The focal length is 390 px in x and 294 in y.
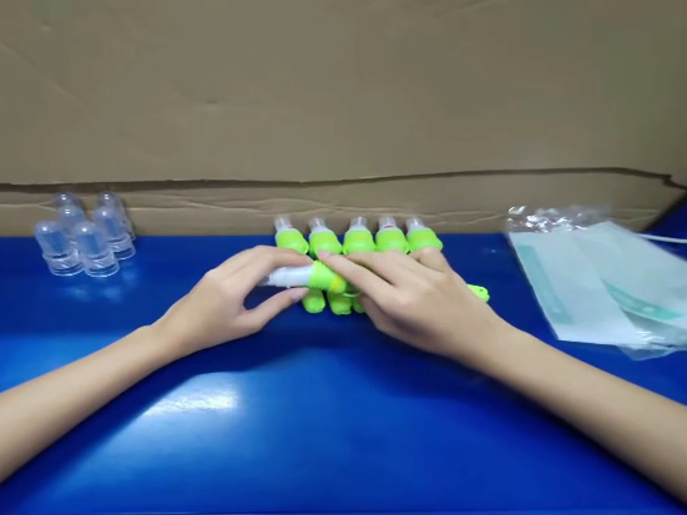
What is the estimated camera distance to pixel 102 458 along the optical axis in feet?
0.69

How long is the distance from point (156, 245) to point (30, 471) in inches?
13.39

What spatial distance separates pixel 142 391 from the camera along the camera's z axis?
26.2 cm

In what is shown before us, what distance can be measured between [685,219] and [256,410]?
2.001ft

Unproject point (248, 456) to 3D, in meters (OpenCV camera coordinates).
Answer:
(-0.061, 0.177, 0.237)

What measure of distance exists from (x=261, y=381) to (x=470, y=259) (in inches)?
15.67

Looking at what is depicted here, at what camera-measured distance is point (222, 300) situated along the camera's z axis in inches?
10.78

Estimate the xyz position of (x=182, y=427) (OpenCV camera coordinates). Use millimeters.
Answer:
(-111, 159, 243)

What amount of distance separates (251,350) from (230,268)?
0.342ft

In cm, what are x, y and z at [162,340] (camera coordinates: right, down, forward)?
(-13.3, 8.0, 26.6)

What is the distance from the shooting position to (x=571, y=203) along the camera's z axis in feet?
1.87

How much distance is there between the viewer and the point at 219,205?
465 millimetres

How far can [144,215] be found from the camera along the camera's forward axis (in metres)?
0.45

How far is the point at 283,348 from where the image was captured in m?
0.34

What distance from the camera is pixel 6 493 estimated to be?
0.17 m

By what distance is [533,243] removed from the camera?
539 mm
